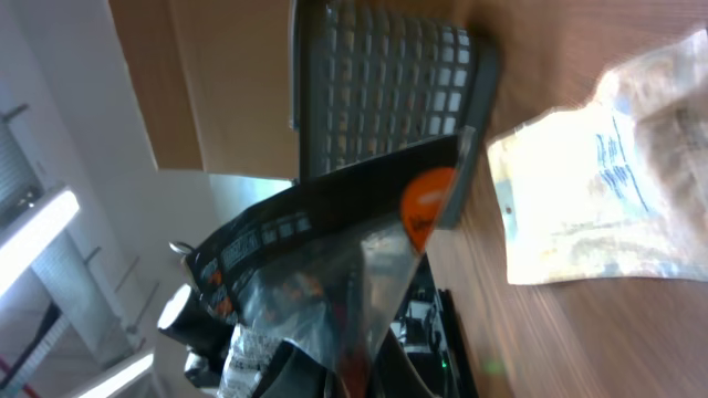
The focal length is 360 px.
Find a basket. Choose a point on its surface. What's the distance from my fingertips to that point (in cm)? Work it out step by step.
Where the fingertips would meet: pixel (349, 329), depth ≈ 9.5 cm
Basket: pixel (394, 76), depth ≈ 48.8 cm
Forward = object depth - fingertip depth = 48.8 - 9.5 = 39.3 cm
Right of the fingertips ≈ 6.0 cm
Down from the fingertips ≈ -20.0 cm
Straight-line distance = sqrt(forward^2 + right^2 + down^2) = sqrt(39.3^2 + 6.0^2 + (-20.0)^2) = 44.5 cm
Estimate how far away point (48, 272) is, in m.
2.138
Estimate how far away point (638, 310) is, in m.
0.241
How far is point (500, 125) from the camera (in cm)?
47.7
